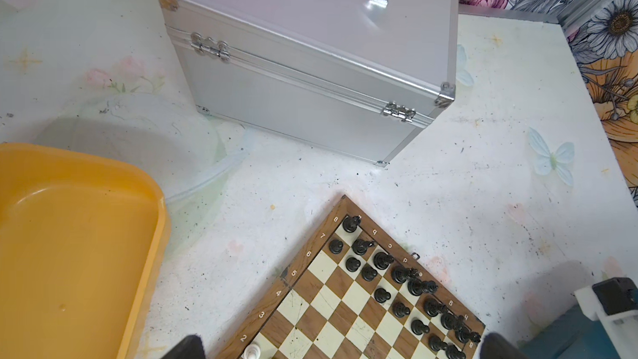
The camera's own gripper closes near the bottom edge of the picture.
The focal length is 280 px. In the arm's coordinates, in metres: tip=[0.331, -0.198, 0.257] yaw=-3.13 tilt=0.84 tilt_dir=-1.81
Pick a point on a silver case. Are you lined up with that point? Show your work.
Silver case: pixel (305, 59)
Where the gripper would land if it went straight down: (285, 316)
Error right in the image ≈ -0.005 m (as if seen from straight overhead; perspective puts the point's pixel right of the landing spot)
Error up in the image ≈ 0.196 m
Image right, in the arm's axes = (cos(yaw), sin(yaw)) = (cos(-3.13), sin(-3.13)) = (-1.000, -0.012)
Image up, in the arm's axes = (-sin(yaw), cos(yaw)) = (0.012, -1.000)
Move = error right * image right + error up * image up = -0.005 * (-1.000, -0.012) + 0.196 * (0.012, -1.000) = (0.007, -0.196) m
Target = tip + move = (0.331, -0.198) + (0.007, -0.196) = (0.338, -0.394) m
Distance to move = sqrt(0.007^2 + (-0.196)^2) = 0.196 m
Lined up (within 0.02 m)? 0.196 >= 0.02, so no
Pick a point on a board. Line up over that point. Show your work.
Board: pixel (319, 325)
Where the gripper would land if it went straight down: (285, 316)
Error right in the image ≈ 0.037 m
Error up in the image ≈ -0.008 m
Image right, in the arm's axes = (cos(yaw), sin(yaw)) = (cos(-3.13), sin(-3.13)) = (-1.000, -0.012)
Image up, in the arm's axes = (-sin(yaw), cos(yaw)) = (0.012, -1.000)
Move = error right * image right + error up * image up = 0.037 * (-1.000, -0.012) + (-0.008) * (0.012, -1.000) = (-0.037, 0.008) m
Target = tip + move = (0.331, -0.198) + (-0.037, 0.008) = (0.294, -0.190) m
Distance to move = sqrt((-0.037)^2 + 0.008^2) = 0.038 m
Lined up before moving (within 0.02 m)? 0.038 >= 0.02, so no
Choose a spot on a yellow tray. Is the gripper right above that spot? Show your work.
Yellow tray: pixel (60, 228)
Where the gripper would land if it went straight down: (285, 316)
Error right in the image ≈ -0.219 m
Error up in the image ≈ 0.080 m
Image right, in the arm's axes = (cos(yaw), sin(yaw)) = (cos(-3.13), sin(-3.13)) = (-1.000, -0.012)
Image up, in the arm's axes = (-sin(yaw), cos(yaw)) = (0.012, -1.000)
Move = error right * image right + error up * image up = -0.219 * (-1.000, -0.012) + 0.080 * (0.012, -1.000) = (0.220, -0.077) m
Target = tip + move = (0.331, -0.198) + (0.220, -0.077) = (0.551, -0.275) m
Distance to move = sqrt(0.220^2 + (-0.077)^2) = 0.233 m
Lined up (within 0.02 m)? 0.233 >= 0.02, so no
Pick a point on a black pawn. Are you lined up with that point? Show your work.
Black pawn: pixel (420, 329)
Where the gripper would land if it went straight down: (285, 316)
Error right in the image ≈ 0.153 m
Error up in the image ≈ -0.015 m
Image right, in the arm's axes = (cos(yaw), sin(yaw)) = (cos(-3.13), sin(-3.13)) = (-1.000, -0.012)
Image up, in the arm's axes = (-sin(yaw), cos(yaw)) = (0.012, -1.000)
Move = error right * image right + error up * image up = 0.153 * (-1.000, -0.012) + (-0.015) * (0.012, -1.000) = (-0.153, 0.013) m
Target = tip + move = (0.331, -0.198) + (-0.153, 0.013) = (0.178, -0.185) m
Distance to move = sqrt((-0.153)^2 + 0.013^2) = 0.154 m
Lined up (within 0.02 m)? 0.154 >= 0.02, so no
